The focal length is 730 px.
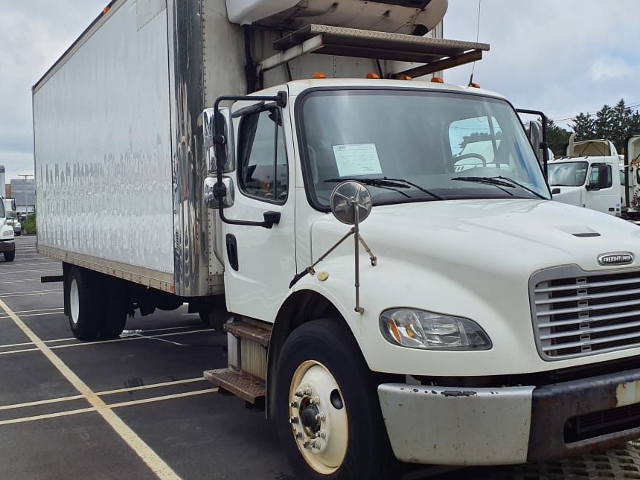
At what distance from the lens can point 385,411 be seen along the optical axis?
11.4 ft

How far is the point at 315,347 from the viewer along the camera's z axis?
3.93m

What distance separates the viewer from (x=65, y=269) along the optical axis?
1037 cm

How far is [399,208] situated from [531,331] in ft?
3.72

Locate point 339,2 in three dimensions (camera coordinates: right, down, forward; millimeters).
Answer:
(146, -1757, 5328)

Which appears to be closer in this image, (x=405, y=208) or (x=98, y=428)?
(x=405, y=208)

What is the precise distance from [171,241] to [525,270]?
10.8 feet

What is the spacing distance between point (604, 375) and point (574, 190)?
1449cm

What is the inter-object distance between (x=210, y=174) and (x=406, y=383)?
2.23 m

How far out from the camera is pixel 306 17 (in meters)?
5.41

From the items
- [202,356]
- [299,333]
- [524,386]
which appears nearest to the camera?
[524,386]

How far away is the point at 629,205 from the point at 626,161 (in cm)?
154

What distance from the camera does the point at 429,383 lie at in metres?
3.52

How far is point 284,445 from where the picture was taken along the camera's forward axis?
4252 mm

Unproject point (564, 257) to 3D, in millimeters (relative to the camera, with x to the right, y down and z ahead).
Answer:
(1159, 80, 3488)

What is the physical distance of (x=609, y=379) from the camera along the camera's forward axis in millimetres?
3504

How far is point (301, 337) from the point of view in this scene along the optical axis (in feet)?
13.3

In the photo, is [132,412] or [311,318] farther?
[132,412]

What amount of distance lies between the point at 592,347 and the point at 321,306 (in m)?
1.49

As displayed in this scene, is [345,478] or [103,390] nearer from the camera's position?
[345,478]

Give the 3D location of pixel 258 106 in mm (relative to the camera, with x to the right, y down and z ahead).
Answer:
(-408, -890, 4797)

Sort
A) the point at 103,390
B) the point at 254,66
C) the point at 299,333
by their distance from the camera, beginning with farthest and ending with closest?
the point at 103,390
the point at 254,66
the point at 299,333

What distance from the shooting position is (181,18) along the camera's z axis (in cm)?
543
